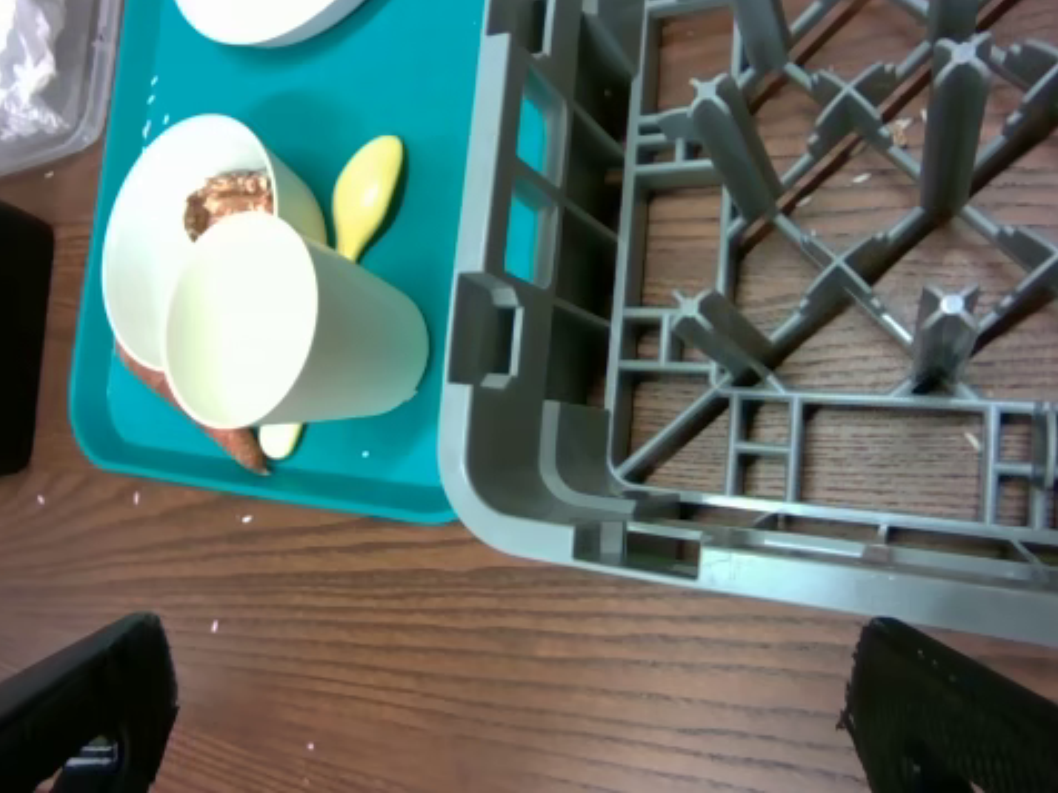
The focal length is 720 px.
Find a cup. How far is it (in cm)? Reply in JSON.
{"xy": [296, 336], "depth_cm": 24.1}
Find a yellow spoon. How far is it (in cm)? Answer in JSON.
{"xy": [365, 189], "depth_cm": 32.6}
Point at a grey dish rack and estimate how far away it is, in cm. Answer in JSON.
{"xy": [552, 492], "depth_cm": 21.3}
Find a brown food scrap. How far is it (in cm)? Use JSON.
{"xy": [241, 447], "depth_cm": 34.5}
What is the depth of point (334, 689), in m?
0.32
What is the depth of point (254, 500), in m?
0.36
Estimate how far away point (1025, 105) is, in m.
0.20
